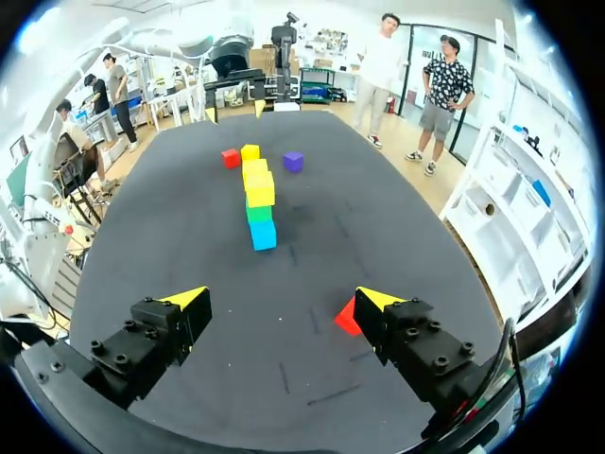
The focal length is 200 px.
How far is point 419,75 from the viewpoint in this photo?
257.7 cm

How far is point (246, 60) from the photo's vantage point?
288 mm

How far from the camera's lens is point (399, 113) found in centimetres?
334.8

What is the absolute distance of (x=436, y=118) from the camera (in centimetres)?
135.8

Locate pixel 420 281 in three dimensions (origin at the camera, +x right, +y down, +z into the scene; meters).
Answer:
(0.176, 0.082, 0.222)

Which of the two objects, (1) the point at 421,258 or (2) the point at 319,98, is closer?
(1) the point at 421,258

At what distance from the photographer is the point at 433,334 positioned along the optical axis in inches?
2.02

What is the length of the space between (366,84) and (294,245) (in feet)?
6.692

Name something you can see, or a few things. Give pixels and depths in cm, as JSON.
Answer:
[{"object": "red cube", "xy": [347, 319], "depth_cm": 17.6}]

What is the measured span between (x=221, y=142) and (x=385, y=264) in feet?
1.608

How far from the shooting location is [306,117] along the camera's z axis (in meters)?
0.640

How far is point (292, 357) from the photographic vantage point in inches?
6.65

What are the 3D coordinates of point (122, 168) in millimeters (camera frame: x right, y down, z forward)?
(-2296, -717, 1940)

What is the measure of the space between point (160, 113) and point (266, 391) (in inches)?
191.98

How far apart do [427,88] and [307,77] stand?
2860 millimetres

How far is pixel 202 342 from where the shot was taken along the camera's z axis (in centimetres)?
17.3

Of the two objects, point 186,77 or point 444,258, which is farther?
point 186,77

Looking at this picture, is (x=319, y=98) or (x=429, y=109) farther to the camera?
(x=319, y=98)
